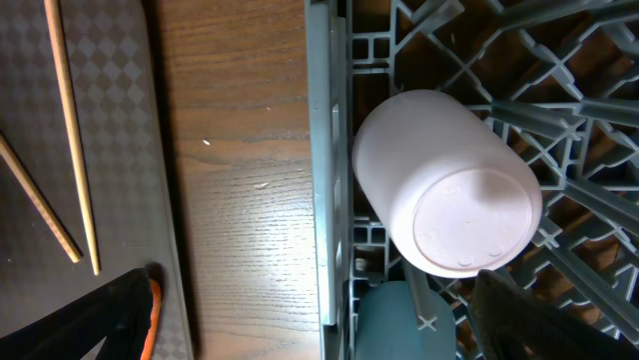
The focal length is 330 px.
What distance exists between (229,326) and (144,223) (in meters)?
0.130

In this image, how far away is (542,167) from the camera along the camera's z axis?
22.1 cm

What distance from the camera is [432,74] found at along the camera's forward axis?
21.9 centimetres

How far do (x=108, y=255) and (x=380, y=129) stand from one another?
293 millimetres

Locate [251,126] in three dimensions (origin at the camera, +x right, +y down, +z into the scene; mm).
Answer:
(-51, -41, 254)

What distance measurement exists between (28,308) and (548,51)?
20.40 inches

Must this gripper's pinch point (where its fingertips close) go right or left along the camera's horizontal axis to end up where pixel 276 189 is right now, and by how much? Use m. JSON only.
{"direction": "left", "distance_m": 0.033}

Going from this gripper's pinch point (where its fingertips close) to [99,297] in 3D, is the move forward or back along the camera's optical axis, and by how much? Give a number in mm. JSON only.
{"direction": "back", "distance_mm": 20}

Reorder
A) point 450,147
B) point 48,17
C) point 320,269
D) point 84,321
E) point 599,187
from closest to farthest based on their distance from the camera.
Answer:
1. point 84,321
2. point 450,147
3. point 320,269
4. point 599,187
5. point 48,17

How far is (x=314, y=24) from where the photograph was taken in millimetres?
132

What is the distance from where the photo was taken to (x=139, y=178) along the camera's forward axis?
27.9 cm

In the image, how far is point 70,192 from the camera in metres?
0.293

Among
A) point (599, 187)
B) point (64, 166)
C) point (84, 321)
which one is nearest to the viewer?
point (84, 321)

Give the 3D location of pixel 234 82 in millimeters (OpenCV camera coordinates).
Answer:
(-62, -73, 245)

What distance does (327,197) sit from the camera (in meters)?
0.154

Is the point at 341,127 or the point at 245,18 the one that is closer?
the point at 341,127

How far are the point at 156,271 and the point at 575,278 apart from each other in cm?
33.6

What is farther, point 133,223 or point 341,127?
point 133,223

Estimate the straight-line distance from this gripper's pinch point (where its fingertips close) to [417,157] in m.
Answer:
0.065

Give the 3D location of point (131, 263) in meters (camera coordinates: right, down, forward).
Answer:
(-0.177, 0.081, 0.308)

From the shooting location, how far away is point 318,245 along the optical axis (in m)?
0.163

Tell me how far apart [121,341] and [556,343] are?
0.100 meters

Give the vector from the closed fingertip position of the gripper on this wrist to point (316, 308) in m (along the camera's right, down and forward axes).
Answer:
(0.000, 0.086, 0.205)

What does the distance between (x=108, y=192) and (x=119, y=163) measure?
3.2 centimetres

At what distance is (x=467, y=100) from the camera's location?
21.3 centimetres

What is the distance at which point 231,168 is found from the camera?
26.8cm

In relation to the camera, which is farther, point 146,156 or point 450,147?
point 146,156
